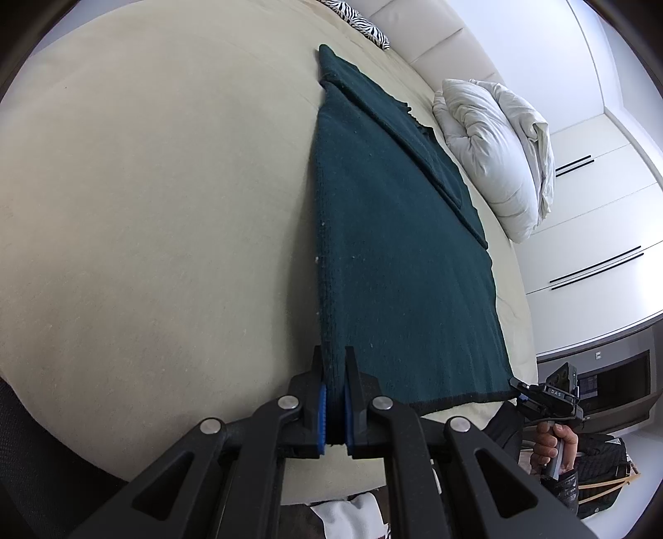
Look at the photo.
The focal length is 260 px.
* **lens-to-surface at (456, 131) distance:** 666 mm
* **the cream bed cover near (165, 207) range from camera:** 94 mm
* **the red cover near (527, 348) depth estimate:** not visible
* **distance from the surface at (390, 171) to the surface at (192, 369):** 242 mm
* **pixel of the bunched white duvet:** (497, 153)
